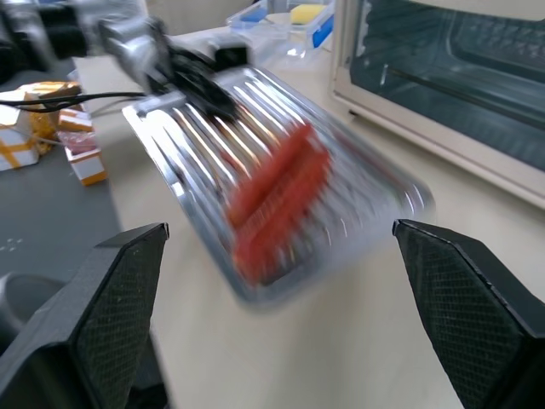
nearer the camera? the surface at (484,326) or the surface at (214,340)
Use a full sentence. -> Comparing the surface at (484,326) and the surface at (214,340), the smaller distance from the camera belongs to the surface at (484,326).
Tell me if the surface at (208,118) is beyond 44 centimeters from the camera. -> No.
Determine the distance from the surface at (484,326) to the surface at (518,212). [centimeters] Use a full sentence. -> A string stretched from the surface at (484,326) to the surface at (518,212) would measure 28.6 centimeters.
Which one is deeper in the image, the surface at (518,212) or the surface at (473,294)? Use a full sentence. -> Between the surface at (473,294) and the surface at (518,212), the one lying at greater depth is the surface at (518,212).
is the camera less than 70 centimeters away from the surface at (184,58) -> Yes.
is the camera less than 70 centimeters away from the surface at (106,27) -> Yes.
